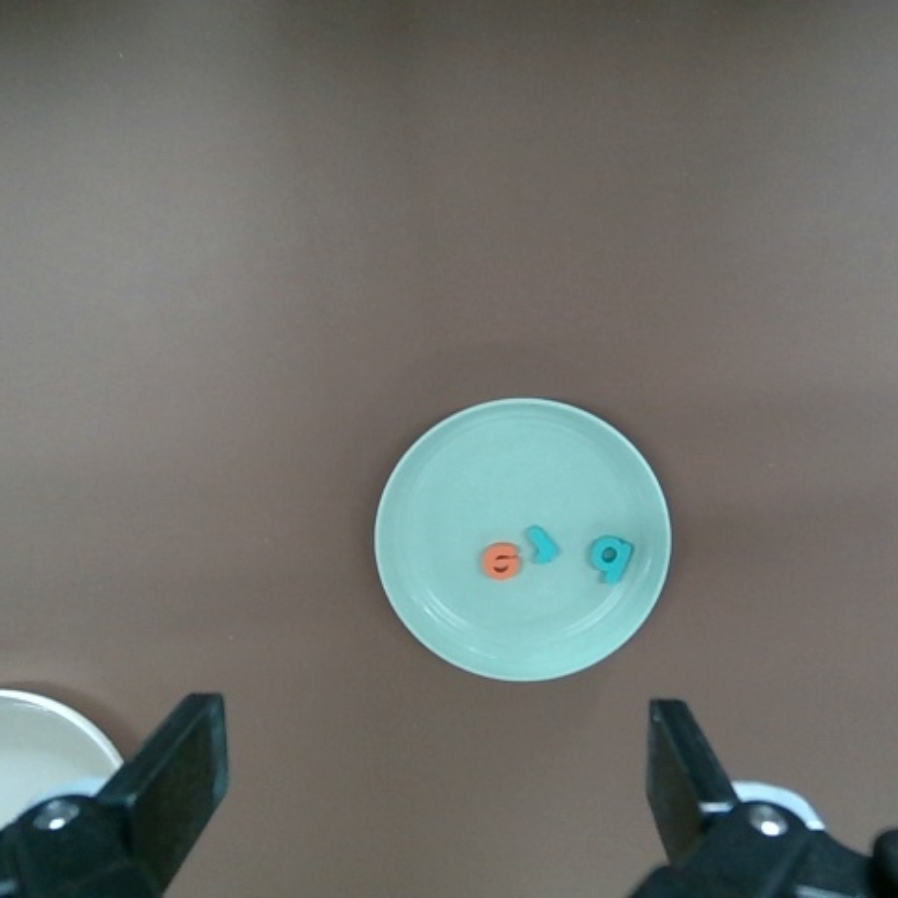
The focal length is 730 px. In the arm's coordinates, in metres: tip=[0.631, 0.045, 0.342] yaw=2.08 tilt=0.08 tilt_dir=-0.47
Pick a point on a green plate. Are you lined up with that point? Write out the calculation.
Green plate: at (509, 466)
Going straight down, the gripper lands at: (503, 460)
Error right in the image ≈ 0.004 m
Error up in the image ≈ -0.005 m
Image right, in the arm's axes = (cos(yaw), sin(yaw)) = (cos(2.08), sin(2.08)) = (-0.487, 0.873)
Image up, in the arm's axes = (-sin(yaw), cos(yaw)) = (-0.873, -0.487)
Move = error right * image right + error up * image up = 0.004 * (-0.487, 0.873) + (-0.005) * (-0.873, -0.487) = (0.002, 0.006) m
New position = tip + move = (0.631, 0.045) + (0.002, 0.006) = (0.633, 0.051) m
Length of the move = sqrt(0.002^2 + 0.006^2) = 0.006 m
Lined up (within 0.02 m)? 0.006 < 0.02, so yes
